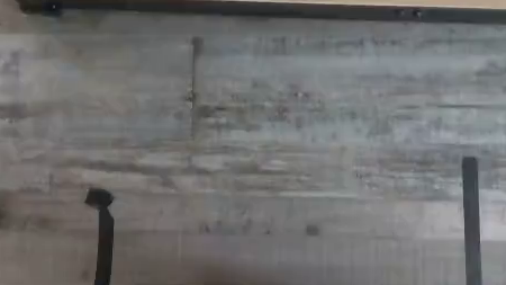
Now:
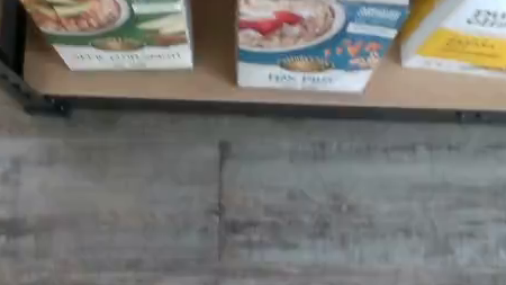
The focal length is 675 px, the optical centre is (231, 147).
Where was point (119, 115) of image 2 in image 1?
[104, 14]
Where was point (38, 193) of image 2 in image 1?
[36, 82]
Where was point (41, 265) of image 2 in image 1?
[40, 143]
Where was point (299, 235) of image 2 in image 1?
[261, 119]
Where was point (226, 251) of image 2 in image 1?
[198, 132]
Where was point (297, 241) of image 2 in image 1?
[259, 123]
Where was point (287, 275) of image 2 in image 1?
[250, 152]
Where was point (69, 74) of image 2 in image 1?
out of view
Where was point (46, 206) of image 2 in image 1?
[43, 93]
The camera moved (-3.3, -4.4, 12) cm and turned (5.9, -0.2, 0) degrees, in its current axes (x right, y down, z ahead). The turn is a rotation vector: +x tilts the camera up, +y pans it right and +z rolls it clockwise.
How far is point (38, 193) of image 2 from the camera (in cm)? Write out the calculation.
Match in image 1: (36, 82)
Lens distortion: small
Without the rotation = (36, 82) rotated by (-5.9, 0.2, 0) degrees = (39, 152)
Parallax in y = 152 - 193 = -41 px
Pixels from centre = 152 - 147 = 5 px
Depth = (focal length * move down - pixels from centre * move ahead) / parallax = (675 * (-4.4) - 5 * 12) / (-41) = (-2970 - 60) / (-41) = -3030 / (-41) = 73.9 cm
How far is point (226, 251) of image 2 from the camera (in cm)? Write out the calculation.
Match in image 1: (198, 132)
Lens distortion: small
Without the rotation = (198, 132) rotated by (-5.9, 0.2, 0) degrees = (200, 202)
Parallax in y = 202 - 251 = -49 px
Pixels from centre = 202 - 147 = 55 px
Depth = (focal length * move down - pixels from centre * move ahead) / parallax = (675 * (-4.4) - 55 * 12) / (-49) = (-2970 - 660) / (-49) = -3630 / (-49) = 74.1 cm
